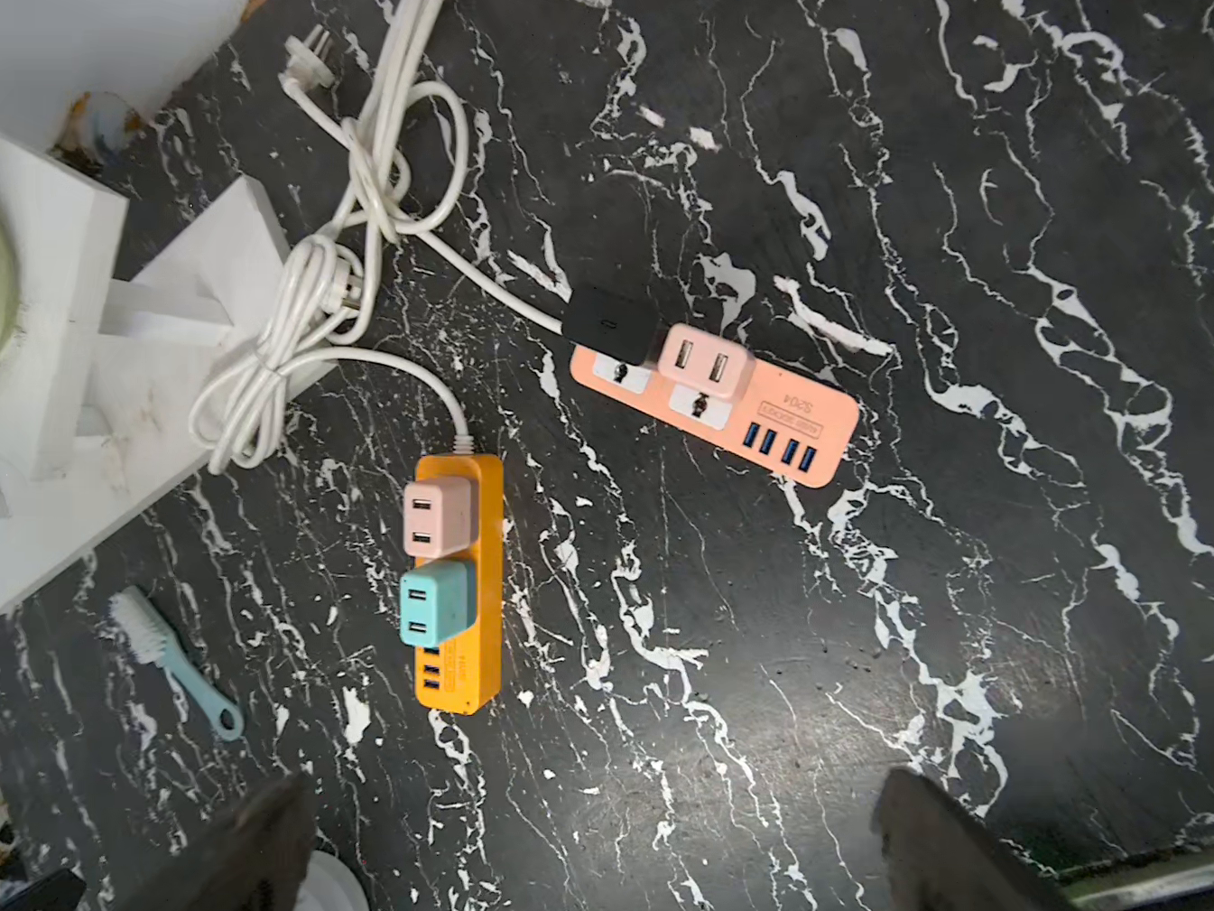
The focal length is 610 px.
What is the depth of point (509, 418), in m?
0.409
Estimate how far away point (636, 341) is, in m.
0.297
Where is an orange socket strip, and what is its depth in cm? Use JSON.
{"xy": [461, 666], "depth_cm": 39.6}
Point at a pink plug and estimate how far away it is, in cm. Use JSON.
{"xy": [437, 501], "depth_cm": 34.2}
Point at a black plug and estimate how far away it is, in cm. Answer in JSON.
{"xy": [612, 324], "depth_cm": 30.0}
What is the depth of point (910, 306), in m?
0.328
